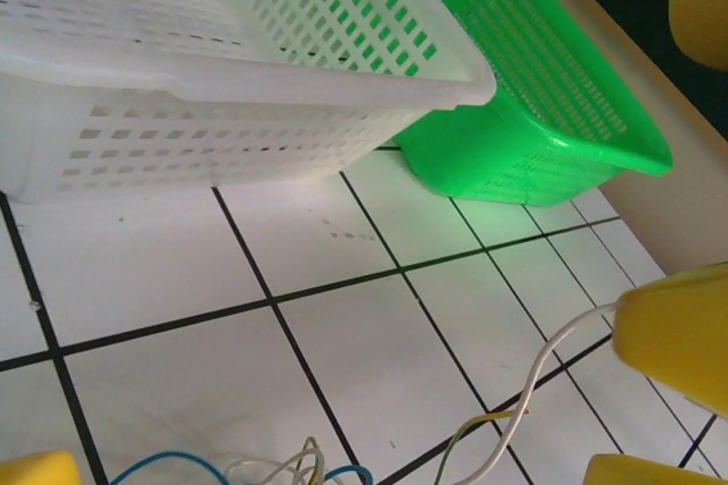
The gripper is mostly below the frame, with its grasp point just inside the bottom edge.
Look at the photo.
How much do I need to move up or down, in my own frame, to center the gripper on the white basket @ (212, 113)?
=> up 49 millimeters
How much should the claw move across and up or down to aim at the green basket @ (515, 152)?
=> right 119 millimeters, up 10 millimeters
How far in front of the tool tip does the green basket @ (515, 152) sit along the gripper's axis, ignoring sideways offset?
=> 259 millimeters
Looking down from my wrist, is the white basket @ (212, 113) off to my left? (yes/no)
=> yes
